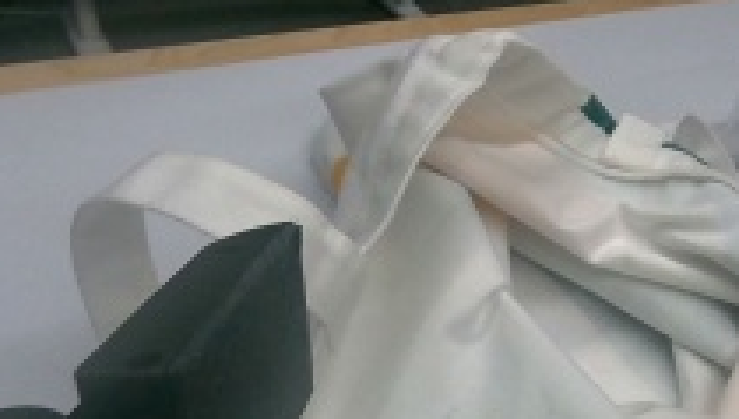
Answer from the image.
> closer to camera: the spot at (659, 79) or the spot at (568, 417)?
the spot at (568, 417)
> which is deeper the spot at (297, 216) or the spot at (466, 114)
the spot at (466, 114)
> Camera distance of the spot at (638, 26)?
around 595 mm
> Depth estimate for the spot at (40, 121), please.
around 413 mm
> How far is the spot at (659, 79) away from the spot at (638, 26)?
around 87 mm
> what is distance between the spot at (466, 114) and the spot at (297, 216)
around 116 mm
